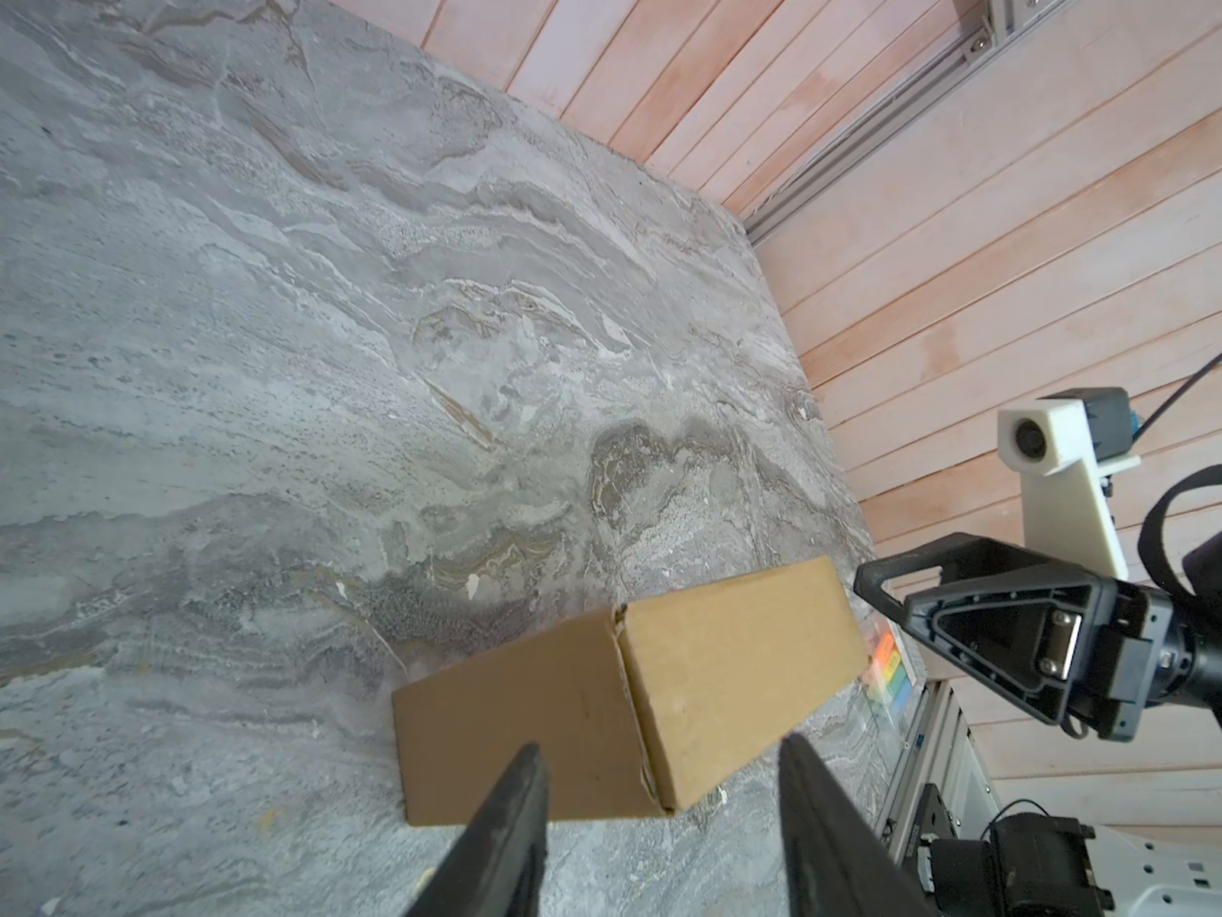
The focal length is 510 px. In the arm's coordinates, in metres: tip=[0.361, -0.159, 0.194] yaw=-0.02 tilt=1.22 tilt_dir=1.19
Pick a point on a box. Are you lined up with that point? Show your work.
Box: pixel (619, 698)
Going straight down, the gripper lands at: (342, 805)
Gap right in the picture ≈ 0.016 m
Gap up in the picture ≈ 0.017 m
Picture right, in the arm's axes = (cos(yaw), sin(yaw)) = (cos(-0.02), sin(-0.02)) = (1.000, -0.020)
Picture up, in the arm's axes = (-sin(yaw), cos(yaw)) = (0.020, 1.000)
Move = gap right × picture right + gap up × picture up = 0.016 × (1.000, -0.020) + 0.017 × (0.020, 1.000) = (0.016, 0.017) m
Target = tip + move = (0.361, -0.159) + (0.016, 0.017) = (0.377, -0.142) m
Distance to move = √(0.016² + 0.017²) = 0.023 m
Lined up (within 0.02 m)? 0.023 ≥ 0.02, so no
